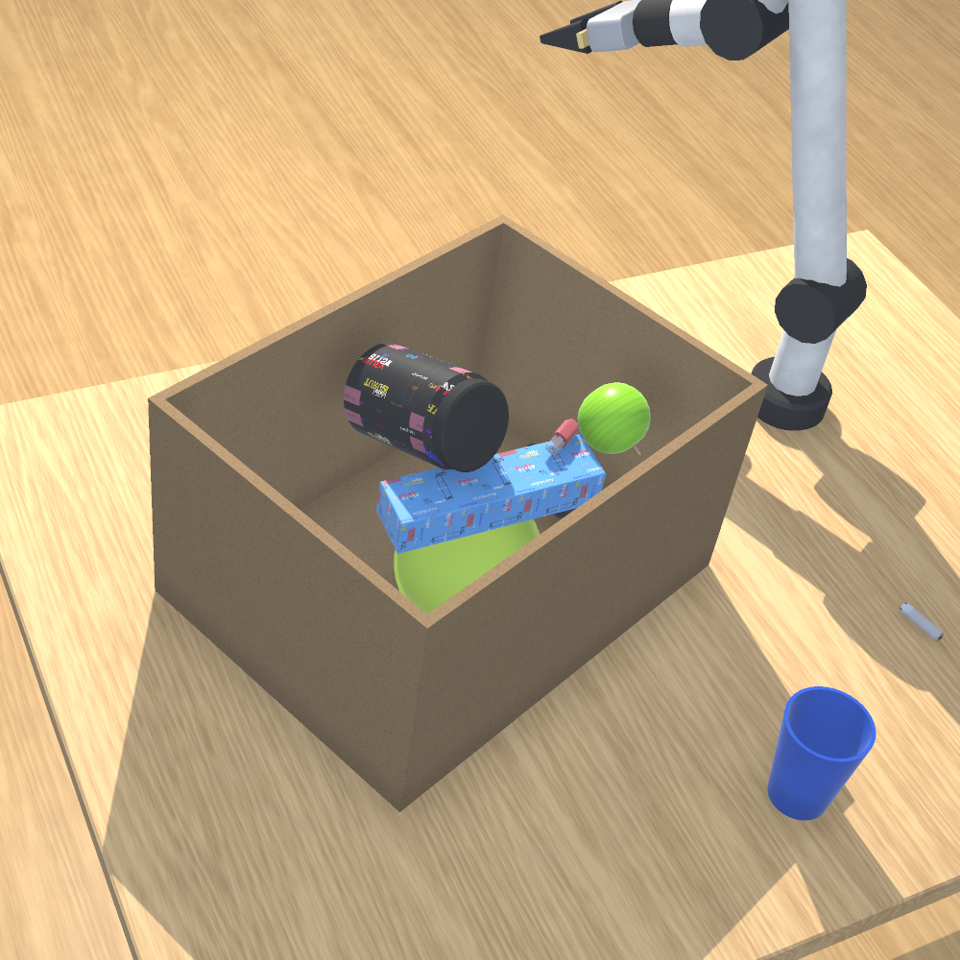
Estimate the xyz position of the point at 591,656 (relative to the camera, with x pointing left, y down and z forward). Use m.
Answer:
(-0.096, 0.151, 1.334)

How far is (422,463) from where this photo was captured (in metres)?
1.482

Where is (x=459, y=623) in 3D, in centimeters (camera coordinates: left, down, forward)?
(1.4, 10.0, 108.7)

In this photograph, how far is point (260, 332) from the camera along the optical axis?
2.842 m

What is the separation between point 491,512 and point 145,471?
35.4 centimetres

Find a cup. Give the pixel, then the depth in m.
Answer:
(827, 733), 1.245 m

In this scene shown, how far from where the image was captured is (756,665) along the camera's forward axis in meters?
1.355

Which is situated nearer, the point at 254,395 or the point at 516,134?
the point at 254,395

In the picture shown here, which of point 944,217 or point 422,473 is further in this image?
point 944,217

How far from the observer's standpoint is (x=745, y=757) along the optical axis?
1.282 meters

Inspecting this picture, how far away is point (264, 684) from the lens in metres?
1.268

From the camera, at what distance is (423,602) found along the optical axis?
133.6cm

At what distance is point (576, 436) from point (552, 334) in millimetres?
136

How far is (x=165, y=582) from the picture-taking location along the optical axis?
1311 millimetres

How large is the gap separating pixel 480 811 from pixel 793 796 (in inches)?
9.69

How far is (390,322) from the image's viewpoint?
53.37 inches

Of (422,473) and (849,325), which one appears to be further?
(849,325)

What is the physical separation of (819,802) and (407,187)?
2227mm

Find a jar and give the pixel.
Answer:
(426, 407)
